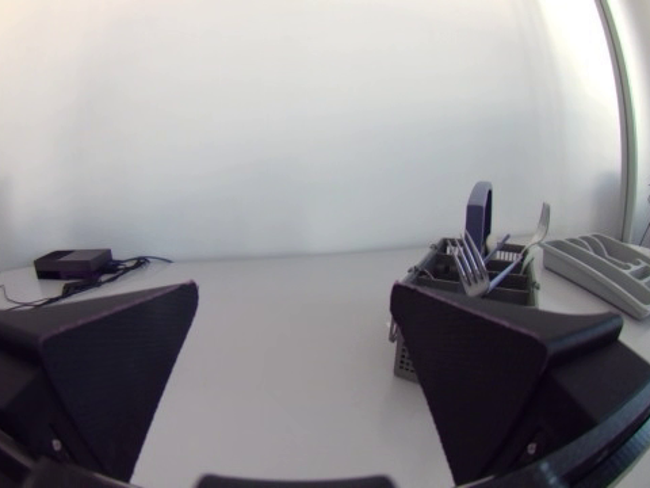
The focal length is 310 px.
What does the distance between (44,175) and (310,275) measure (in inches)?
35.96

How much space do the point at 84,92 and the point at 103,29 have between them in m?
0.214

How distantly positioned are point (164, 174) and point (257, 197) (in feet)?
0.871

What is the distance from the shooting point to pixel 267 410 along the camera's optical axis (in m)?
0.291

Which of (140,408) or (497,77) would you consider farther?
(497,77)

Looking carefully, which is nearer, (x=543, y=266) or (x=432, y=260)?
(x=432, y=260)

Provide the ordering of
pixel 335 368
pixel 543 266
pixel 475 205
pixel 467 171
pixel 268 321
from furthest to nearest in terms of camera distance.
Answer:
pixel 467 171 → pixel 543 266 → pixel 268 321 → pixel 335 368 → pixel 475 205

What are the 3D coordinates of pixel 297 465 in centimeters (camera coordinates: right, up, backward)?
(-1.9, -19.7, -22.0)

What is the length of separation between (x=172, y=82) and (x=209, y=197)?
336 mm

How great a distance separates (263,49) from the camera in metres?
0.667

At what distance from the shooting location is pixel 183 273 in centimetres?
69.3

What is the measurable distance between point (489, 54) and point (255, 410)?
105.1cm

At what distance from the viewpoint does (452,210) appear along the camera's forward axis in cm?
83.4

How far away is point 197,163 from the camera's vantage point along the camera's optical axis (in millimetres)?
726

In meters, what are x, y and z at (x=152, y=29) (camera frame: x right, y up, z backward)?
(-0.473, 0.601, -0.604)

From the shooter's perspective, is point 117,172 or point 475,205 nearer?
point 475,205

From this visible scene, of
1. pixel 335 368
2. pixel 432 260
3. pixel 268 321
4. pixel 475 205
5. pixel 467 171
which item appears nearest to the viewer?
pixel 475 205

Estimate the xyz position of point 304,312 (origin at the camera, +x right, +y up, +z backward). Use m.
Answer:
(-0.034, -0.116, -0.509)

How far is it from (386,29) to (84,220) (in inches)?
41.27

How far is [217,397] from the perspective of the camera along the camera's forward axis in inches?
11.94

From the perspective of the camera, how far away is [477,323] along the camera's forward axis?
0.062 metres

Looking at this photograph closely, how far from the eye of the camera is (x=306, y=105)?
2.360 feet

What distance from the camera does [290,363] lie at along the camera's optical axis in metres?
0.373
